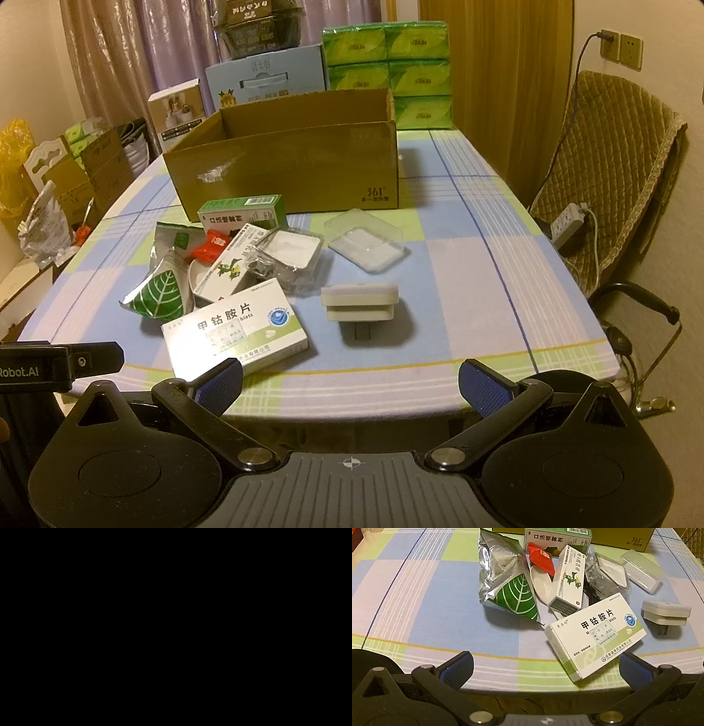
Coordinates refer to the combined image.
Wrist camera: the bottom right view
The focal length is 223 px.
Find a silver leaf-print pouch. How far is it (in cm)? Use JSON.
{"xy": [507, 579], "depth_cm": 28.4}
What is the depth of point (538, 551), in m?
0.361
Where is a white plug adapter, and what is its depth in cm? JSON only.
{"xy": [665, 613], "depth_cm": 27.4}
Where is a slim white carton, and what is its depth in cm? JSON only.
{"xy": [569, 580], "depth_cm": 31.7}
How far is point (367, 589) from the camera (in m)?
0.287
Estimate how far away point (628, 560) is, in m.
0.433
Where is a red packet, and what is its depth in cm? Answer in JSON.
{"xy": [541, 557], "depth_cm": 35.4}
